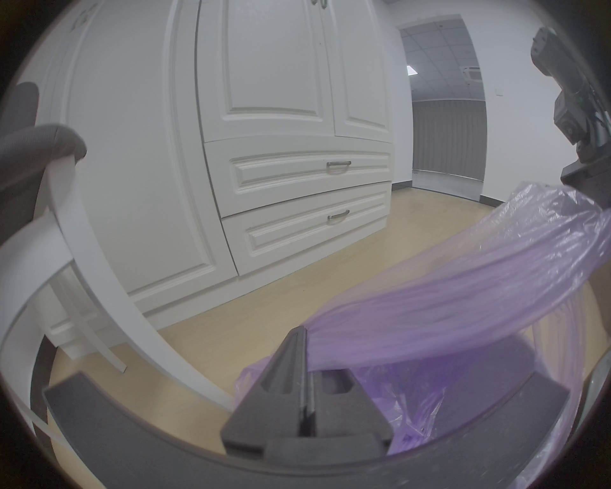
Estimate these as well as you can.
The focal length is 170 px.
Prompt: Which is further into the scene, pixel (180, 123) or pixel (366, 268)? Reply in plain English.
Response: Between pixel (180, 123) and pixel (366, 268), the more distant from the lens is pixel (366, 268).

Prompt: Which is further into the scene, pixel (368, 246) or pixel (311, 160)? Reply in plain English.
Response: Between pixel (368, 246) and pixel (311, 160), the more distant from the lens is pixel (368, 246).

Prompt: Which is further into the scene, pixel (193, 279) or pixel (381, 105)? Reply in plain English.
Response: Between pixel (193, 279) and pixel (381, 105), the more distant from the lens is pixel (381, 105).

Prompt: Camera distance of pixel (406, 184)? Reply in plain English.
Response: The distance from the camera to pixel (406, 184) comes out to 192.5 cm.

